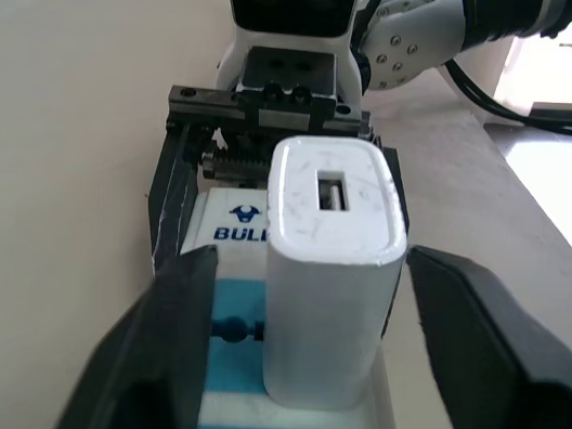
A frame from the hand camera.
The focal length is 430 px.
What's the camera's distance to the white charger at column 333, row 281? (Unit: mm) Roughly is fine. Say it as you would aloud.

seventy-nine millimetres

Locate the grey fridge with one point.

no grey fridge in view

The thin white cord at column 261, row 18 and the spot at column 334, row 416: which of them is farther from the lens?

not in this picture

